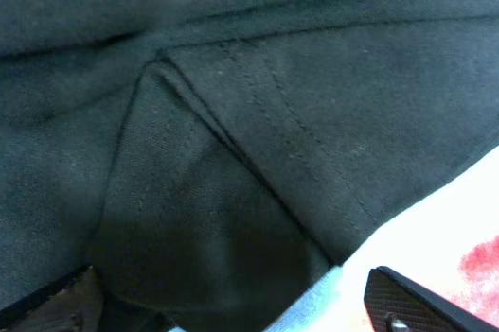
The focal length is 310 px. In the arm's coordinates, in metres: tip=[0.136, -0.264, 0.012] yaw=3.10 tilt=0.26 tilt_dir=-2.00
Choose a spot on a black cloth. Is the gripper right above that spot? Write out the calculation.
Black cloth: at (191, 154)
Going straight down, the gripper lands at: (232, 273)
Offset right in the picture ≈ -0.013 m
Offset up in the picture ≈ 0.039 m
Picture right, in the arm's axes = (cos(yaw), sin(yaw)) = (cos(3.10), sin(3.10)) = (-0.999, 0.042)
Picture up, in the arm's axes = (-sin(yaw), cos(yaw)) = (-0.042, -0.999)
Move = offset right × picture right + offset up × picture up = -0.013 × (-0.999, 0.042) + 0.039 × (-0.042, -0.999) = (0.011, -0.040) m
Goal = tip + move = (0.136, -0.264) + (0.011, -0.040) = (0.147, -0.304) m
Distance to move = √(0.011² + (-0.040)²) = 0.041 m
Lined up (within 0.02 m)? 0.041 ≥ 0.02, so no
